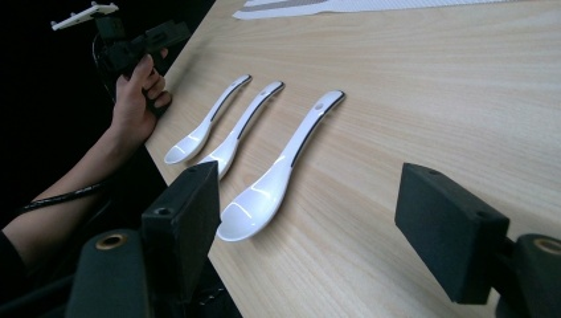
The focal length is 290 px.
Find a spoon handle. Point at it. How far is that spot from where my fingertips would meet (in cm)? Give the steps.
Where the fingertips would meet: at (302, 175), depth: about 11.2 cm
Spoon handle: at (334, 96), depth: about 21.2 cm
Forward = object depth - fingertip depth = 21.2 - 11.2 = 10.0 cm
Right of the fingertips: about 3.1 cm
Down from the fingertips: about -5.3 cm
Straight-line distance = sqrt(forward^2 + right^2 + down^2) = sqrt(10.0^2 + 3.1^2 + (-5.3)^2) = 11.7 cm
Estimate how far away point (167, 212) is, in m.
0.069
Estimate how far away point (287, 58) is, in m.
0.294
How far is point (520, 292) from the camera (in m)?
0.057
